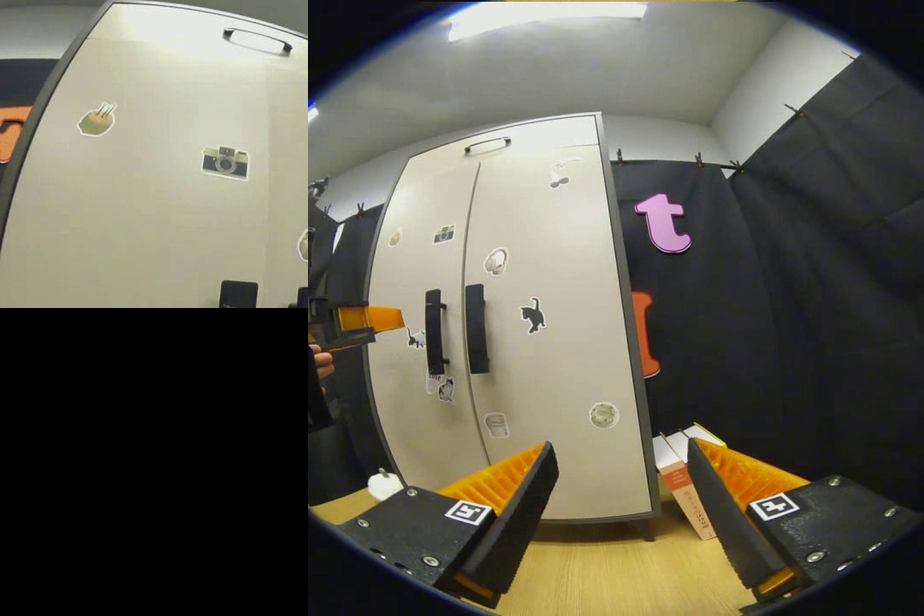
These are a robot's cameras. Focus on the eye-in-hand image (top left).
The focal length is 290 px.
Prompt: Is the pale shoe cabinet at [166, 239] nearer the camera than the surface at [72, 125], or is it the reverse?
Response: pale shoe cabinet at [166, 239]

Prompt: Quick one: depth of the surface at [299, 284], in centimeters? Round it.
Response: 22

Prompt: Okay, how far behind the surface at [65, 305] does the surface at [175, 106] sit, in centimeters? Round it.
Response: 12

